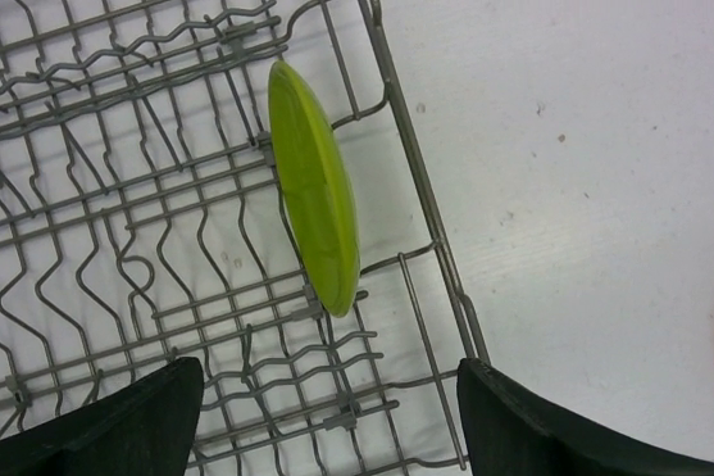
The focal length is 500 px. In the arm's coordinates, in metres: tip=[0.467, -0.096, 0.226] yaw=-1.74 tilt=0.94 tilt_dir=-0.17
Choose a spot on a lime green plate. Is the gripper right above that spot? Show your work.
Lime green plate: pixel (331, 209)
Going straight down, the gripper lands at: (339, 350)
Offset right in the picture ≈ -0.002 m
Offset up in the picture ≈ 0.069 m
Picture right, in the arm's axes = (cos(yaw), sin(yaw)) = (cos(-1.74), sin(-1.74)) = (-0.168, -0.986)
Picture up, in the arm's axes = (-sin(yaw), cos(yaw)) = (0.986, -0.168)
Move = offset right × picture right + offset up × picture up = -0.002 × (-0.168, -0.986) + 0.069 × (0.986, -0.168) = (0.068, -0.010) m
New position = tip + move = (0.467, -0.096) + (0.068, -0.010) = (0.535, -0.106) m
Length of the move = √(0.068² + (-0.010)²) = 0.069 m
Lined up (within 0.02 m)? 0.069 ≥ 0.02, so no
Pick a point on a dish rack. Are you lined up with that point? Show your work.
Dish rack: pixel (114, 238)
Going straight down, the gripper lands at: (339, 350)
Offset right in the picture ≈ -0.167 m
Offset up in the picture ≈ 0.084 m
Picture right, in the arm's axes = (cos(yaw), sin(yaw)) = (cos(-1.74), sin(-1.74)) = (-0.168, -0.986)
Picture up, in the arm's axes = (-sin(yaw), cos(yaw)) = (0.986, -0.168)
Move = offset right × picture right + offset up × picture up = -0.167 × (-0.168, -0.986) + 0.084 × (0.986, -0.168) = (0.111, 0.151) m
New position = tip + move = (0.467, -0.096) + (0.111, 0.151) = (0.578, 0.055) m
Length of the move = √(0.111² + 0.151²) = 0.187 m
Lined up (within 0.02 m)? 0.187 ≥ 0.02, so no
